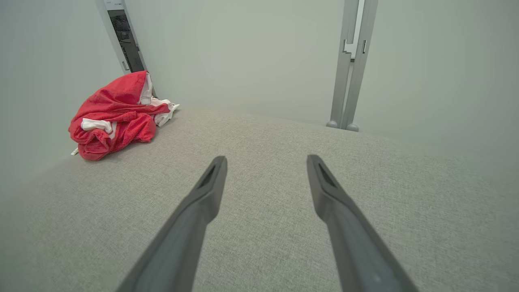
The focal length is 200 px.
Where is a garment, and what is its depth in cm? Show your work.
Position in the image: (115, 115)
Edge pixels: (99, 89), (132, 142)
Size in pixels = √((132 - 99)² + (142 - 89)²) = 62 px
Real size ≈ 11.6 cm
Distance from the camera = focal length × real size / size in pixels = 200 × 11.6 / 62 = 37.4 cm
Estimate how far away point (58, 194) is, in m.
0.312
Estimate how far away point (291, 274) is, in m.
0.186
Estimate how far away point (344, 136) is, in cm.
38.7
